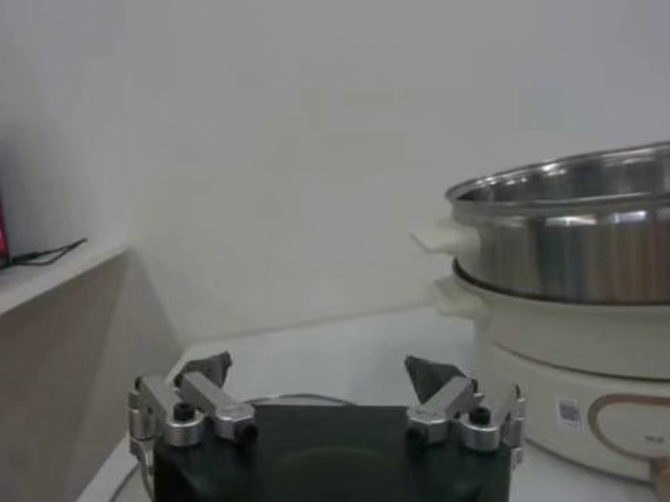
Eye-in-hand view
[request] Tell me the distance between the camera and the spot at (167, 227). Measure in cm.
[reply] 74.2 cm.
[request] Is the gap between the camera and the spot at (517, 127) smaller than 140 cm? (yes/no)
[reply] Yes.
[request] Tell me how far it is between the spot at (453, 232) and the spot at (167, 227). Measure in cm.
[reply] 52.1 cm.
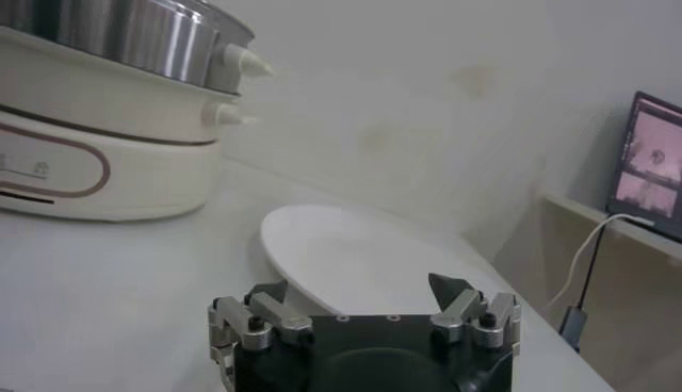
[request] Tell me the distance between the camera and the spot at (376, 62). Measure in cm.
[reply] 70.5 cm.
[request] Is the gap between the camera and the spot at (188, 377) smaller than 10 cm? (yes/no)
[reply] No.
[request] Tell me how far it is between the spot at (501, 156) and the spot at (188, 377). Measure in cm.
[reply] 74.3 cm.
